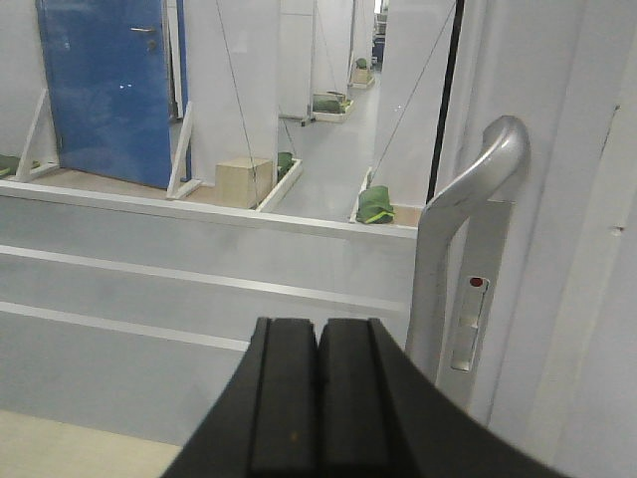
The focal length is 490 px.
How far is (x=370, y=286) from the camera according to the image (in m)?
0.406

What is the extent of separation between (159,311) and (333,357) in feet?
1.250

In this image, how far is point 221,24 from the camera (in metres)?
0.366

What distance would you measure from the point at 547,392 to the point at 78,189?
17.01 inches

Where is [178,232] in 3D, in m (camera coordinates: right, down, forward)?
(-0.116, 0.009, 0.419)

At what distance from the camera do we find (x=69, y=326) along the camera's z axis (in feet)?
1.580

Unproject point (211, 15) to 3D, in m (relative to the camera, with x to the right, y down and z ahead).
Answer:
(-0.076, -0.152, 0.363)

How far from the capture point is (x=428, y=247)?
32.3 cm

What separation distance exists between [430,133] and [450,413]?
1.091 feet

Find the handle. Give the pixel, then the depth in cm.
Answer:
[431,269], 32.8 cm

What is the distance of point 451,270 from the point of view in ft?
1.219

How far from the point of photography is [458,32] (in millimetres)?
329

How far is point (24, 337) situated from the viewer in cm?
49.8

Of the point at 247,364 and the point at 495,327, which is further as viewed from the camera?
the point at 495,327

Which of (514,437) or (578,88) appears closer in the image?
(578,88)

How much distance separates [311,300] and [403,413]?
1.133 ft

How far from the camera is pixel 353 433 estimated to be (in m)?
0.080

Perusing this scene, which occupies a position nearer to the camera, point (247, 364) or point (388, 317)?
point (247, 364)
